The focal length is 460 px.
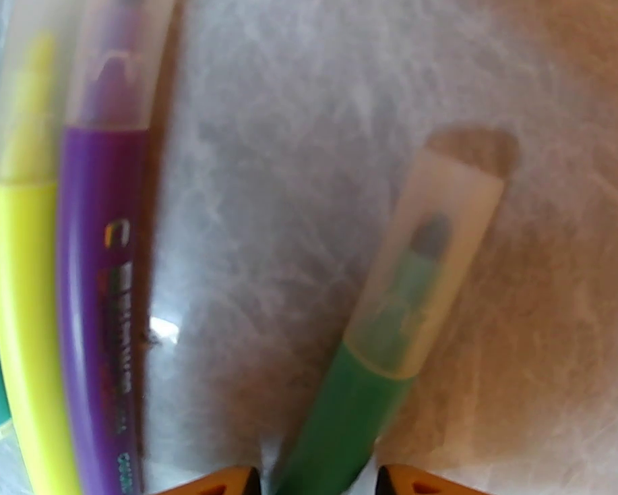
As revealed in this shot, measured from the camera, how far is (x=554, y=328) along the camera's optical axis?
0.283ft

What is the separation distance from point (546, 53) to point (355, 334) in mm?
64

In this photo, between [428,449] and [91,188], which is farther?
[428,449]

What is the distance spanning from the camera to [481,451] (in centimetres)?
9.5

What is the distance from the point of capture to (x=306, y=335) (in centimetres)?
8.6

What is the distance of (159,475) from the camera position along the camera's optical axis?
0.319ft

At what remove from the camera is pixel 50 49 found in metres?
0.066

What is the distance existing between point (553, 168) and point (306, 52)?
0.051 m

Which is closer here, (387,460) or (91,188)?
(91,188)

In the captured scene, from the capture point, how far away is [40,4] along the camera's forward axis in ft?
0.214

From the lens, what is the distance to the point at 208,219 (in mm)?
80

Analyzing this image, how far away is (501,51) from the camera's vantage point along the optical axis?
71mm

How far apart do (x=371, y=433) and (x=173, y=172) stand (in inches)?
2.42

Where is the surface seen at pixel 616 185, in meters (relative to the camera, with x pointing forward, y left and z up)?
(0.077, -0.064, 0.013)

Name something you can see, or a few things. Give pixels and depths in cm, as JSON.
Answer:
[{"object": "green pen", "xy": [342, 402], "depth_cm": 8.0}]

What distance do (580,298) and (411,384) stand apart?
42mm

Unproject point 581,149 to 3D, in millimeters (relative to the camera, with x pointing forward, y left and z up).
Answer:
(75, -54, 19)
